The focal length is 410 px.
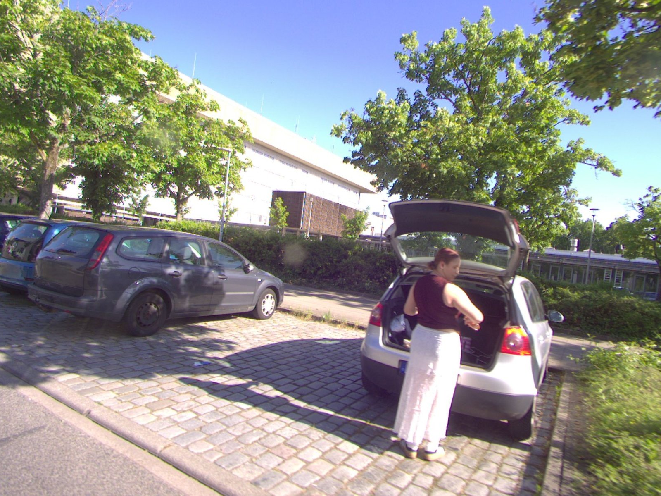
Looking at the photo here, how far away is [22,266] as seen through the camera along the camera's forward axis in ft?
22.7

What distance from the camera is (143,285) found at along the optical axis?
18.7ft

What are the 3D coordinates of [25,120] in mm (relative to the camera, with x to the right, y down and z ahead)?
(-6467, -2598, 8904)

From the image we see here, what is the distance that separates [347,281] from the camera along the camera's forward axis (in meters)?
13.4

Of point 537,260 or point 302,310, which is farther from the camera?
point 537,260

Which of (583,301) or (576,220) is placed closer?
(583,301)

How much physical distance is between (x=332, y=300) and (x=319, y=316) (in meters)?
2.43

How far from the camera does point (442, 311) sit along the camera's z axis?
316 cm

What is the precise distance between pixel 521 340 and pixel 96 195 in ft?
89.5

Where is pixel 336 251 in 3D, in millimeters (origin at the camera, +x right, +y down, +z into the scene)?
(209, 129, 14269)

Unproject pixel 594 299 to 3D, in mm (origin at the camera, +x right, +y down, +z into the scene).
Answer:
(6542, 1236, 9885)

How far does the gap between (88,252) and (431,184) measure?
8749 mm

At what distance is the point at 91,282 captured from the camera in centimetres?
526

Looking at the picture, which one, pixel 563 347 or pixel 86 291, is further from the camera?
pixel 563 347

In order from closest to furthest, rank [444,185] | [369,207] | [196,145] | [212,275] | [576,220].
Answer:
[212,275], [444,185], [196,145], [576,220], [369,207]

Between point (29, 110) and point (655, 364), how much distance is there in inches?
471

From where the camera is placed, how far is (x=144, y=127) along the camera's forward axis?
9.92m

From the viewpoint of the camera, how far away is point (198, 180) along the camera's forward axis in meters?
19.4

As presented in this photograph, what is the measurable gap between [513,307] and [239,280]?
16.0 feet

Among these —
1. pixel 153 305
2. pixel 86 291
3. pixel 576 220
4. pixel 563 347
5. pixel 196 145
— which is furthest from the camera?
pixel 576 220

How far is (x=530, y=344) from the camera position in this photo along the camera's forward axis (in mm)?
3470

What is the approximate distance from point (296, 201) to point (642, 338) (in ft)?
152

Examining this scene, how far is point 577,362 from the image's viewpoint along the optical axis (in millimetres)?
6637
